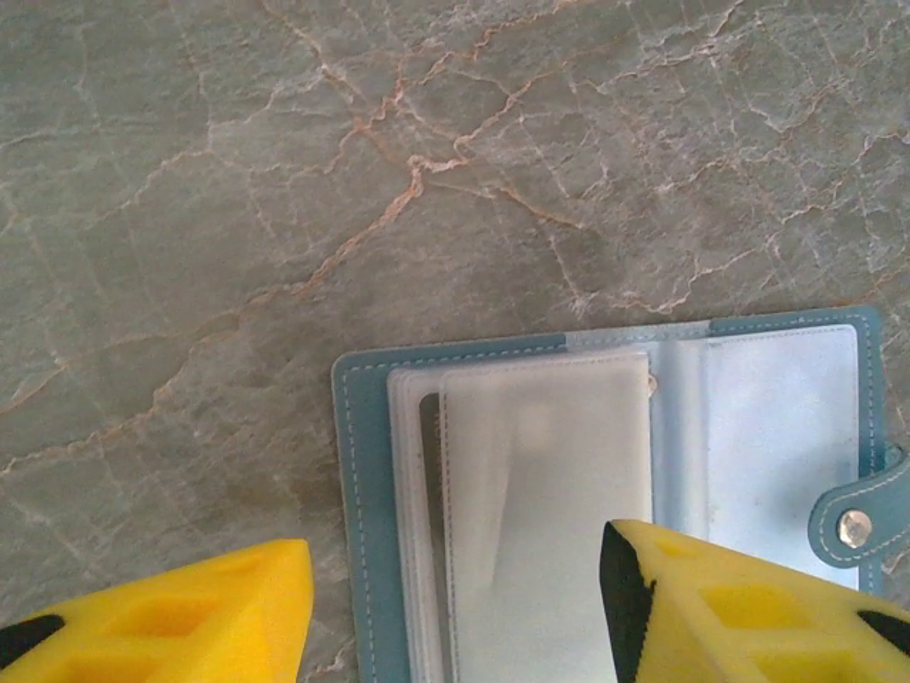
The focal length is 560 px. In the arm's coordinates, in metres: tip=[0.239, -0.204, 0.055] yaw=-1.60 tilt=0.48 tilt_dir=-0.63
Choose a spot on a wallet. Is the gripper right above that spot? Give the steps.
Wallet: pixel (731, 433)
Spot straight below the gripper: (407, 478)
Error right in the image: about 0.088 m
Error up in the image: about 0.007 m
Image right, in the arm's axes = (cos(yaw), sin(yaw)) = (cos(-1.60), sin(-1.60)) = (-0.029, -1.000)
Image up, in the arm's axes = (-sin(yaw), cos(yaw)) = (1.000, -0.029)
Move = error right * image right + error up * image up = 0.088 * (-0.029, -1.000) + 0.007 * (1.000, -0.029) = (0.004, -0.088) m
New position = tip + move = (0.239, -0.204) + (0.004, -0.088) = (0.243, -0.292) m
Length of the move = sqrt(0.004^2 + (-0.088)^2) = 0.088 m
Lined up (within 0.02 m)? 0.088 >= 0.02, so no
